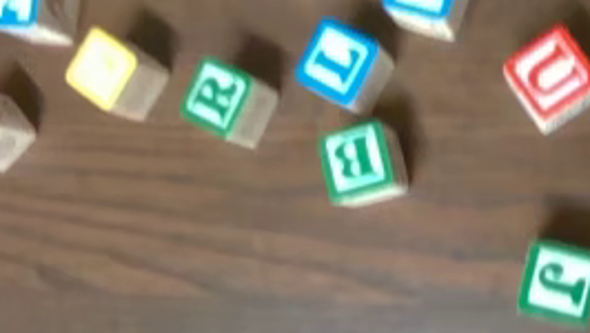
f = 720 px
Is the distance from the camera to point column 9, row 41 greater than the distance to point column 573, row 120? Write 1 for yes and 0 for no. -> 1
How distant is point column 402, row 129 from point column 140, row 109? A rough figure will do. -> 14 cm
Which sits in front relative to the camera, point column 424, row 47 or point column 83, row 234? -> Point column 424, row 47
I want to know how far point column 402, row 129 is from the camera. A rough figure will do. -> 34 cm
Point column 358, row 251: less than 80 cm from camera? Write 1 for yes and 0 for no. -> 1
